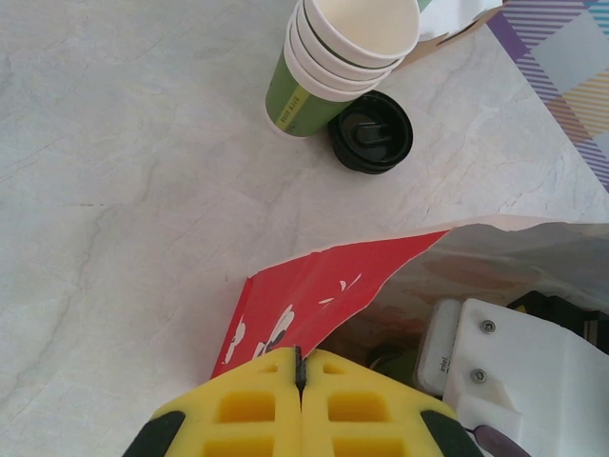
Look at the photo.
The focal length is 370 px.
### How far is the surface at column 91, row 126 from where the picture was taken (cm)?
about 32.1 cm

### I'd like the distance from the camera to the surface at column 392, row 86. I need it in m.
about 0.457 m

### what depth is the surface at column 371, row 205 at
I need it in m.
about 0.406 m

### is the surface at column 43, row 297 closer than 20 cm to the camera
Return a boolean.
false

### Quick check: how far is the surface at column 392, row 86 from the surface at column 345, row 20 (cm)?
about 23.2 cm

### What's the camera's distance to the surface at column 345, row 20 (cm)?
about 24.4 cm

